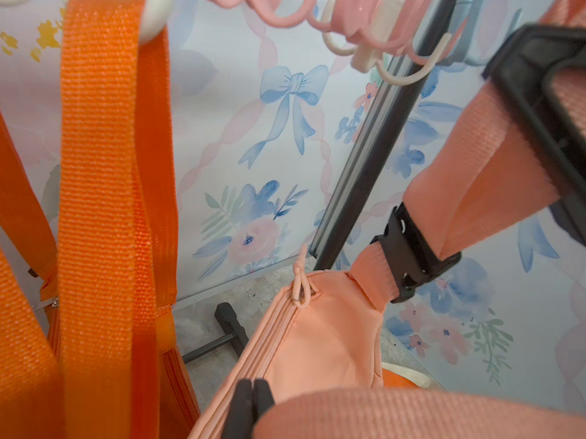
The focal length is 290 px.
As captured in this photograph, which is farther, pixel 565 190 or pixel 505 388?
pixel 505 388

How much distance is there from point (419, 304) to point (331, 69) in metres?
0.502

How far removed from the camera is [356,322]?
205 millimetres

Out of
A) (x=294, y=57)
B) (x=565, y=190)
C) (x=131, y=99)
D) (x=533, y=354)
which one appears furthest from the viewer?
(x=533, y=354)

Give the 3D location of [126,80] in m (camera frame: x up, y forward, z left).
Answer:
(0.036, 0.077, 0.047)

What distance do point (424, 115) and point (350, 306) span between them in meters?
0.532

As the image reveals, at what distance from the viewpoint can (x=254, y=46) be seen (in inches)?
15.48

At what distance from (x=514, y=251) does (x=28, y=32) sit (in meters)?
0.719

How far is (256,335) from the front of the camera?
0.566ft

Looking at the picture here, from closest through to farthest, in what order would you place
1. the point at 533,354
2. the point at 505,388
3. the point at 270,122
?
the point at 270,122 → the point at 533,354 → the point at 505,388

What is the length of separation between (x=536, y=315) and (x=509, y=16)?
17.90 inches

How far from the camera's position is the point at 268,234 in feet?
2.186

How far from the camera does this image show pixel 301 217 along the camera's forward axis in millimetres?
726

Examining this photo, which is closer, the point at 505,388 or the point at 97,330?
the point at 97,330

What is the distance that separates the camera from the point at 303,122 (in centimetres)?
54.5

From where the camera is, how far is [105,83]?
0.076 meters

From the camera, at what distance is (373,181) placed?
0.996 ft

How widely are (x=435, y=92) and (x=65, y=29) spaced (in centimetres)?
64.6

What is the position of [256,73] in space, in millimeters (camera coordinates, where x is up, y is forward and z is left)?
(195, 418, 54)

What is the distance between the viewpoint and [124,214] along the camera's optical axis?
0.274ft

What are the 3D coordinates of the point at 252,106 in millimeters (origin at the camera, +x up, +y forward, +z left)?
(161, 445, 64)

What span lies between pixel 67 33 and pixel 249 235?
0.557 m
